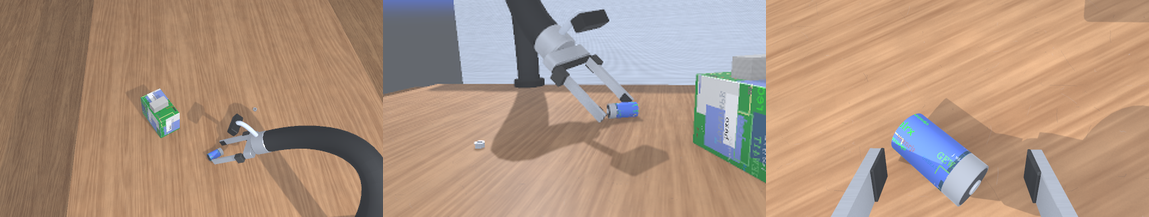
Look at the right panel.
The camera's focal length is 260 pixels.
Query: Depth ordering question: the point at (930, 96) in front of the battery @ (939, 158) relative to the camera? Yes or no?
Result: No.
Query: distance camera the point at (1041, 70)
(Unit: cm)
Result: About 17.4 centimetres.
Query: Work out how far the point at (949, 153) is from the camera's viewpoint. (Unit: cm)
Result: About 13.0 centimetres.
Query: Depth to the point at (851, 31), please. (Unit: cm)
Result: About 21.0 centimetres.
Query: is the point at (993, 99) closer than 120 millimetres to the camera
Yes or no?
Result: No.
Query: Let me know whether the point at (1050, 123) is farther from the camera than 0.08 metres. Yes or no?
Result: Yes.
